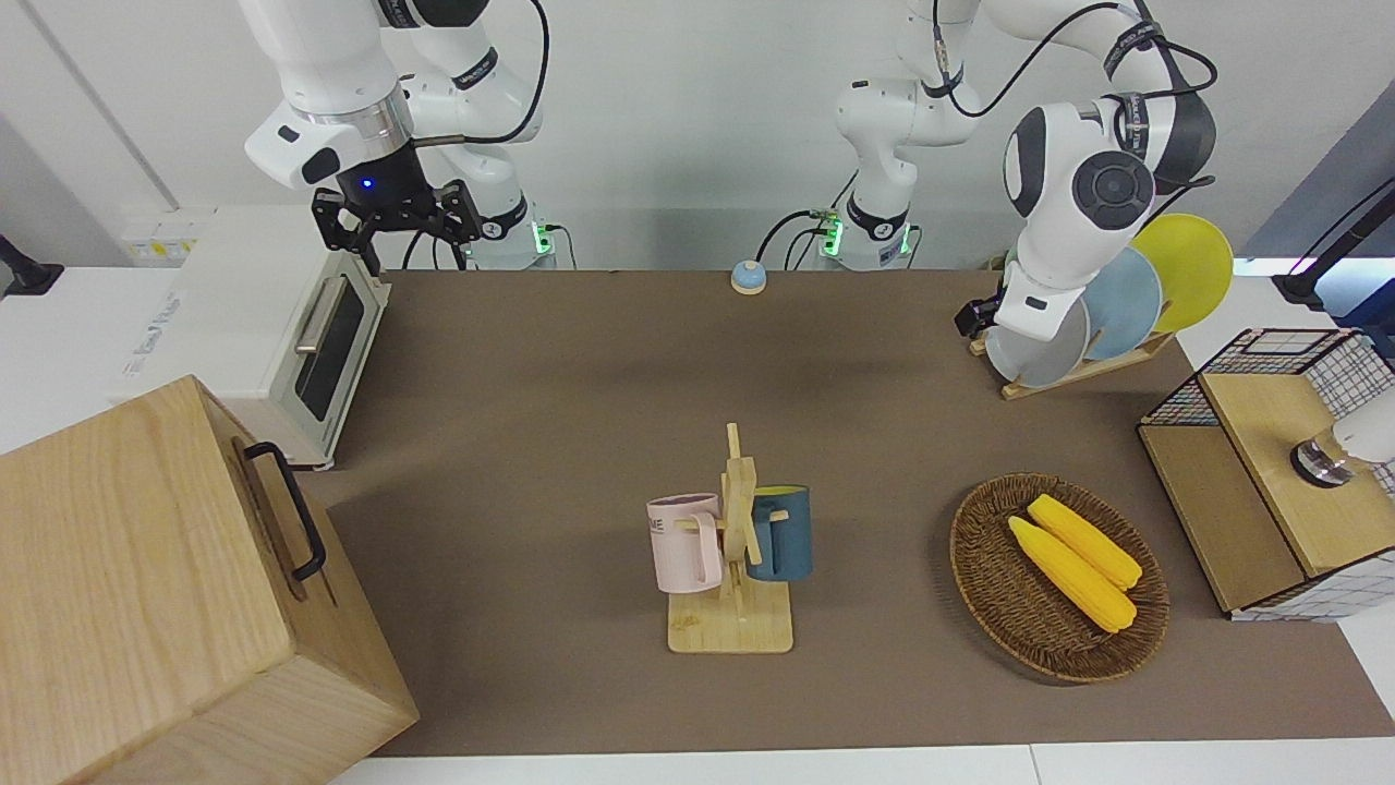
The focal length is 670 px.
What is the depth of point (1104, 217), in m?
0.60
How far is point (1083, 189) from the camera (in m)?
0.60
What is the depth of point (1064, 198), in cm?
61.8
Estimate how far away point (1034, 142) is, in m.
0.66
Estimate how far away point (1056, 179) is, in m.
0.64
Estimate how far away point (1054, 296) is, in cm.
72.4
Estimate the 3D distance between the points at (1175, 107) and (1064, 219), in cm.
16.1
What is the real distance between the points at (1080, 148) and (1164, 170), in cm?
10.4
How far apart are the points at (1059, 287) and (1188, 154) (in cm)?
16.1
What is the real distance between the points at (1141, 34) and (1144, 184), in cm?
21.2
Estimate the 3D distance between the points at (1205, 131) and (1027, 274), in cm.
19.5
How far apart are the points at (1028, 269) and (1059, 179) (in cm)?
11.2
